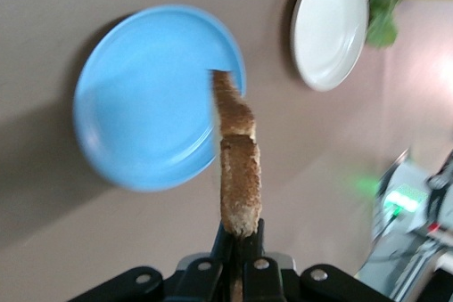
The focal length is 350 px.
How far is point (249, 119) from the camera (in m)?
0.157
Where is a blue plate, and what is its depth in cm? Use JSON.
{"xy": [142, 100], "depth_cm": 36.4}
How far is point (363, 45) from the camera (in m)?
0.643
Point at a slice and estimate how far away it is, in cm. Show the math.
Location: (240, 171)
Edges: (220, 155), (260, 152)
Apparent size = √((260 - 220)² + (155 - 152)²) = 40 px
Actual size ≈ 1.7 cm
Distance = focal length × actual size / apparent size = 350 × 1.7 / 40 = 14.9 cm
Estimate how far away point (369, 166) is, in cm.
86.4
